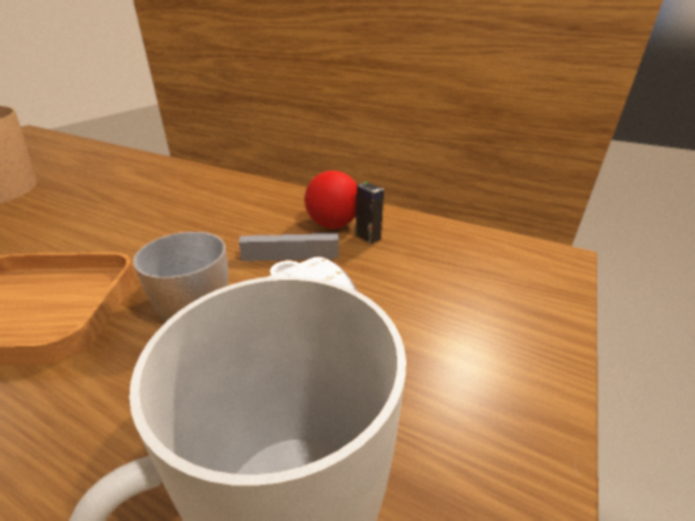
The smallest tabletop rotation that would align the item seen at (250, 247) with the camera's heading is 86 deg.
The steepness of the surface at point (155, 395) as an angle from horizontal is 90 deg.
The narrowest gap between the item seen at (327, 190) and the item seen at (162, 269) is 12.5 centimeters.
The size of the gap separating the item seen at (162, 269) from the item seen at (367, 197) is 15.9 centimeters.
